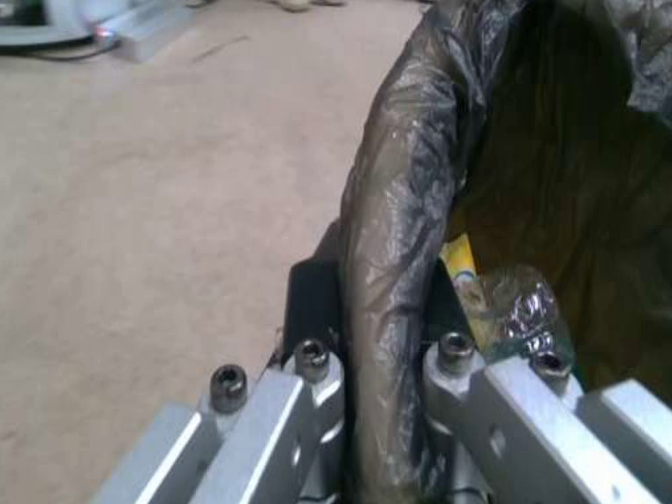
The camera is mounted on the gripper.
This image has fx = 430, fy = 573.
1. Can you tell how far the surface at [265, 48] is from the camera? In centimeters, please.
approximately 113.6 cm
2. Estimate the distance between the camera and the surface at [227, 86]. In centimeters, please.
approximately 98.1 cm
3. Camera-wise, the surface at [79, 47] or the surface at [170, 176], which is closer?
the surface at [170, 176]
